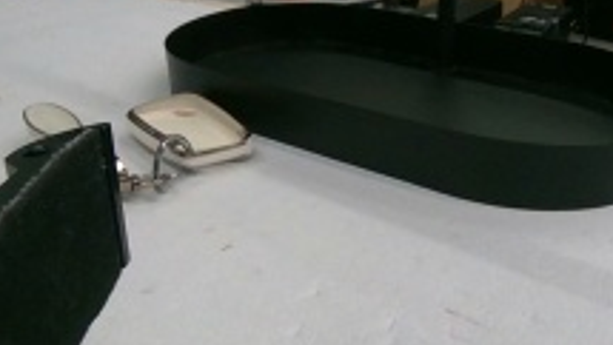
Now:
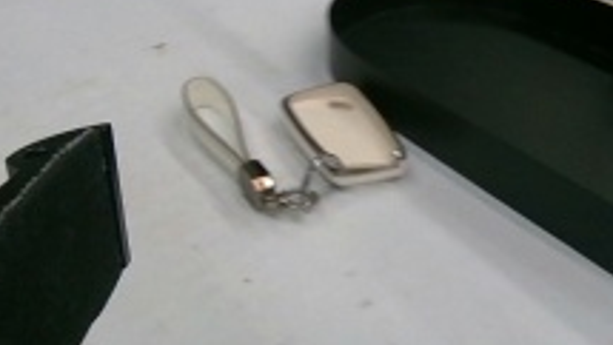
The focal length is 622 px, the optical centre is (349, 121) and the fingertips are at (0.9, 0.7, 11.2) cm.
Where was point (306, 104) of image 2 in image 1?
[152, 114]
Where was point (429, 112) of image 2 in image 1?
[274, 101]
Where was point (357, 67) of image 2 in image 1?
[200, 74]
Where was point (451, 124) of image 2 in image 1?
[295, 109]
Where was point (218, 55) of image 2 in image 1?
[58, 97]
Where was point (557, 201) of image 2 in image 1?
[390, 142]
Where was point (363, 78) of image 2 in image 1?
[206, 84]
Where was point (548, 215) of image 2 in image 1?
[387, 162]
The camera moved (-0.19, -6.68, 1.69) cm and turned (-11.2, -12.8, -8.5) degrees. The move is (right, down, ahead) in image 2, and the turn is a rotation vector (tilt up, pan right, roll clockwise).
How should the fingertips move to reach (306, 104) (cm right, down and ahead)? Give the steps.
Same point in image 1: (152, 114)
Lens distortion: small
Without the rotation = (152, 114) rotated by (11.2, 12.8, 8.5) degrees = (306, -25)
Disparity in y = -25 - 104 = -129 px
Pixels from centre = -25 - 121 = -146 px
Depth = (focal length · move down - pixels from centre · move ahead) / disparity = (622 · (-6.68) - (-146) · 1.69) / (-129) = (-4154.96 - (-246.74)) / (-129) = -3908.22 / (-129) = 30.3 cm
Right of the camera = (x - centre x) · depth / focal length = (306 - 349) · 30.3 / 622 = -2.1 cm
Down from the camera = (y - centre y) · depth / focal length = (104 - 121) · 30.3 / 622 = -0.8 cm
From the fingertips = (right, down, depth) - fingertips = (-2.1, -0.8, 30.3) - (0.9, 0.7, 11.2) = (-3.0, -1.5, 19.1) cm
Is that point where the fingertips would close? no
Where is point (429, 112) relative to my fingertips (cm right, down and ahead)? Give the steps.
Same point in image 1: (274, 101)
Lens distortion: small
Without the rotation = (274, 101) rotated by (11.2, 12.8, 8.5) degrees = (426, -24)
Disparity in y = -24 - 112 = -136 px
Pixels from centre = -24 - 121 = -145 px
Depth = (focal length · move down - pixels from centre · move ahead) / disparity = (622 · (-6.68) - (-145) · 1.69) / (-136) = (-4154.96 - (-245.05)) / (-136) = -3909.91 / (-136) = 28.7 cm
Right of the camera = (x - centre x) · depth / focal length = (429 - 349) · 28.7 / 622 = 3.7 cm
Down from the camera = (y - centre y) · depth / focal length = (112 - 121) · 28.7 / 622 = -0.4 cm
From the fingertips = (right, down, depth) - fingertips = (3.7, -0.4, 28.7) - (0.9, 0.7, 11.2) = (2.8, -1.1, 17.5) cm
Is that point where the fingertips would close? no
